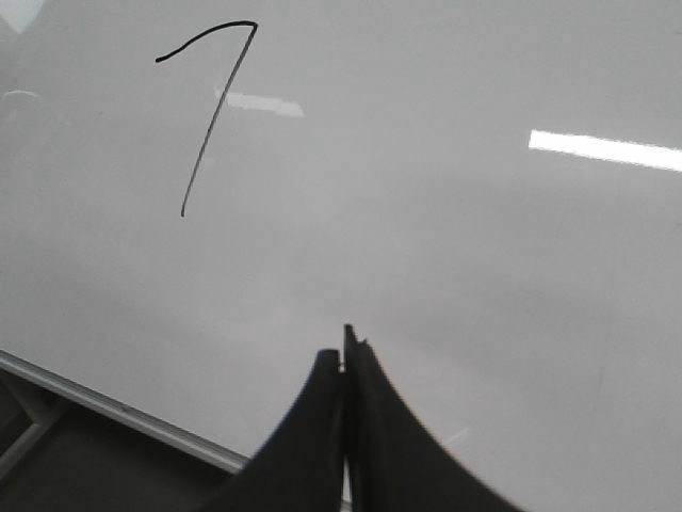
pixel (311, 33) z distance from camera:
14.3 in
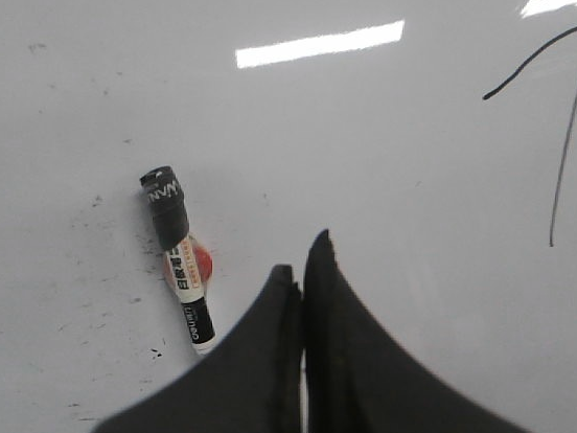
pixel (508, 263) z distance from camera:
14.9 in
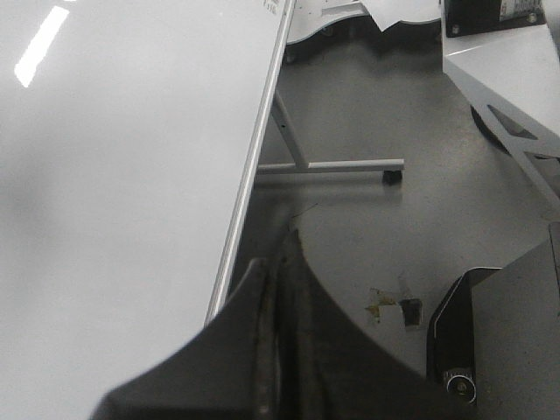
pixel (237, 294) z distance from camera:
4.0 in
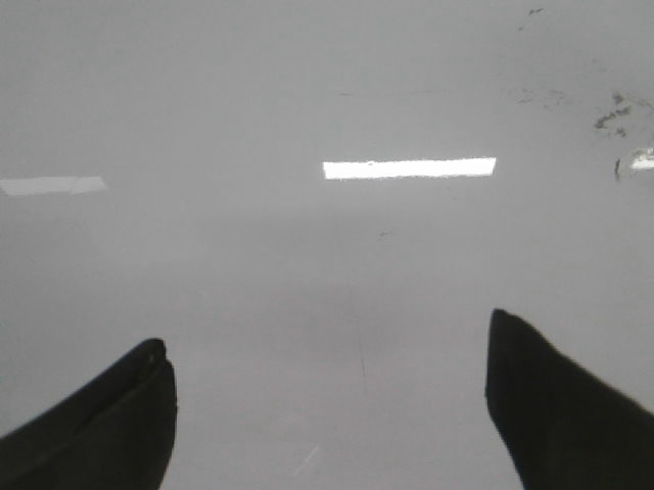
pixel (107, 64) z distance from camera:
14.4 in
